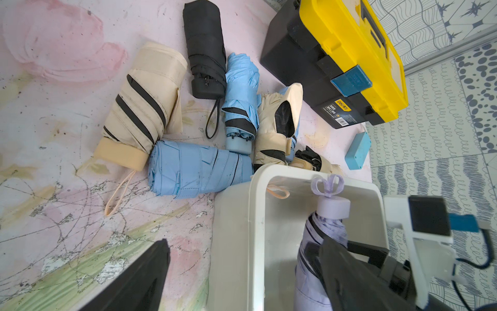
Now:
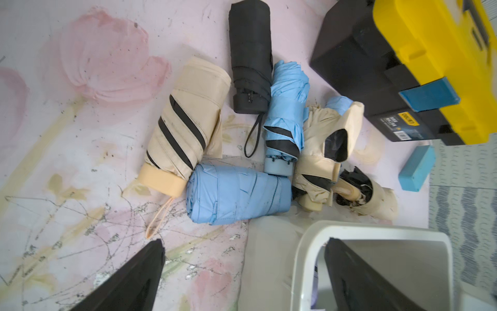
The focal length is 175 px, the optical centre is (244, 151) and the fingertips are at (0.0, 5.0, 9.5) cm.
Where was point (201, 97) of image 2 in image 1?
[158, 74]
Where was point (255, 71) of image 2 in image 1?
[210, 58]
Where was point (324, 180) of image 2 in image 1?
[278, 152]
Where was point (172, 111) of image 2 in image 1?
[129, 88]
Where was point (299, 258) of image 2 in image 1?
[251, 190]
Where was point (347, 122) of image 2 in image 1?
[288, 96]
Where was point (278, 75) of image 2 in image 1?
[231, 64]
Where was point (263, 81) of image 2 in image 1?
[218, 67]
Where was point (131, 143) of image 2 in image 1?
[86, 122]
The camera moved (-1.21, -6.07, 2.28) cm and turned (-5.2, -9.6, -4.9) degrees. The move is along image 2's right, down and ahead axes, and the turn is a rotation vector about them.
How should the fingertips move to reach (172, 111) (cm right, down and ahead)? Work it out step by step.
Match in image 1: (129, 88)
Lens distortion: small
Without the rotation = (129, 88) rotated by (5.2, 9.6, 4.9) degrees = (170, 68)
Shift in y = 68 - 111 = -43 px
Pixels from centre = 68 - 151 = -83 px
Depth = (focal length · move down - pixels from centre · move ahead) / shift = (175 · (-6.07) - (-83) · 2.28) / (-43) = (-1062.25 - (-189.24)) / (-43) = -873.01 / (-43) = 20.3 cm
Right of the camera ≈ -8.5 cm
Down from the camera ≈ -4.3 cm
From the fingertips = (right, down, depth) - fingertips = (-8.5, -4.3, 20.3) - (0.0, 5.0, 9.5) = (-8.5, -9.3, 10.8) cm
If I closed now, would that point be between the fingertips? no
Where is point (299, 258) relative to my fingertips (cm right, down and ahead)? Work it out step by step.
Match in image 1: (251, 190)
Lens distortion: small
Without the rotation = (251, 190) rotated by (5.2, 9.6, 4.9) degrees = (278, 176)
Shift in y = 176 - 258 = -82 px
Pixels from centre = 176 - 151 = 25 px
Depth = (focal length · move down - pixels from centre · move ahead) / shift = (175 · (-6.07) - 25 · 2.28) / (-82) = (-1062.25 - 57) / (-82) = -1119.25 / (-82) = 13.6 cm
Right of the camera ≈ 4.3 cm
Down from the camera ≈ 7.8 cm
From the fingertips = (right, down, depth) - fingertips = (4.3, 7.8, 13.6) - (0.0, 5.0, 9.5) = (4.3, 2.8, 4.1) cm
If I closed now, would that point be between the fingertips? no
